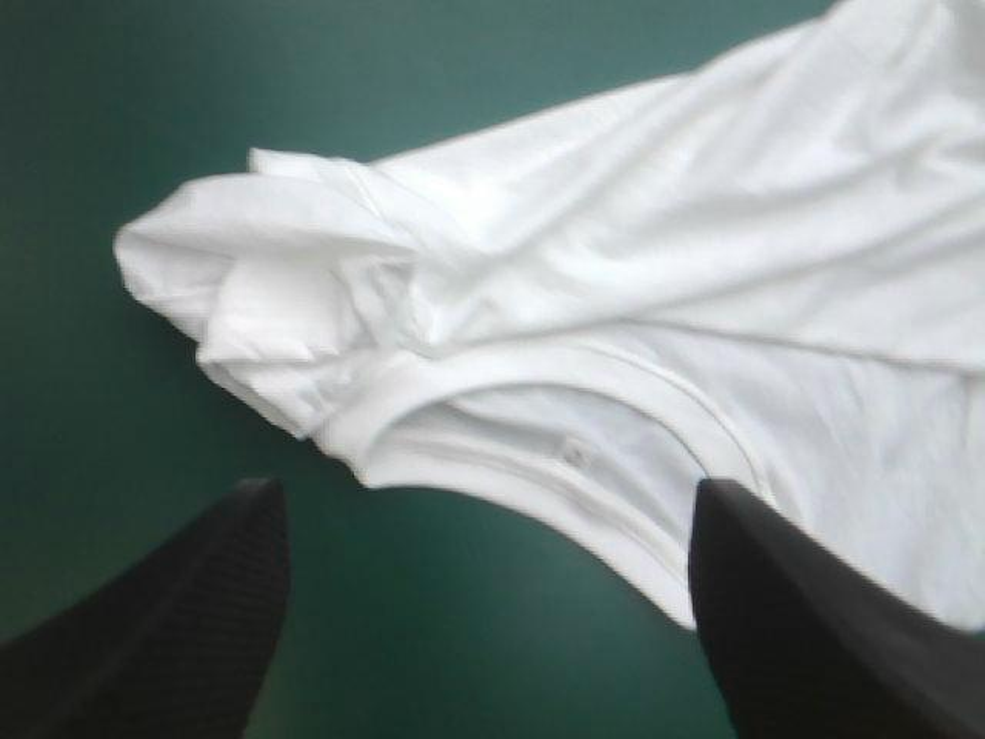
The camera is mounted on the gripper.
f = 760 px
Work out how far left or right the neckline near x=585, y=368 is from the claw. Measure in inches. right: 1.7 in
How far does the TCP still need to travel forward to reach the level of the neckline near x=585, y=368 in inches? roughly 8.0 in
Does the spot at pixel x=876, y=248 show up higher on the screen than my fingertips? yes
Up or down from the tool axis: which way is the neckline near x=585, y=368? down
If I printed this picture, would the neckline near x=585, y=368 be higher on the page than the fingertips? yes
